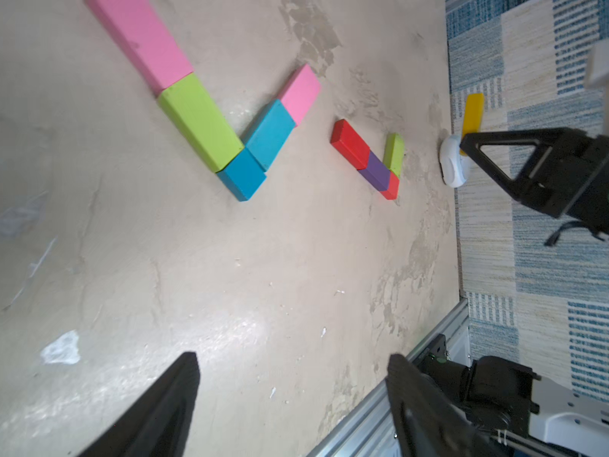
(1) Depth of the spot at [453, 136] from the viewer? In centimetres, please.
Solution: Its depth is about 55.1 centimetres.
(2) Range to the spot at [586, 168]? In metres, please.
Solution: Estimated at 0.218 metres.
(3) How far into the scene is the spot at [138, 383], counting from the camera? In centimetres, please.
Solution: About 16.1 centimetres from the camera.
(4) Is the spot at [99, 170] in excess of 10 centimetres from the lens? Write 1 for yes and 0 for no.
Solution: 1
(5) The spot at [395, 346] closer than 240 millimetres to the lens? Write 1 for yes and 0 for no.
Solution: 0
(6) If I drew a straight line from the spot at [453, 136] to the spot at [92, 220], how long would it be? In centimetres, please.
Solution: It's about 62.7 centimetres.
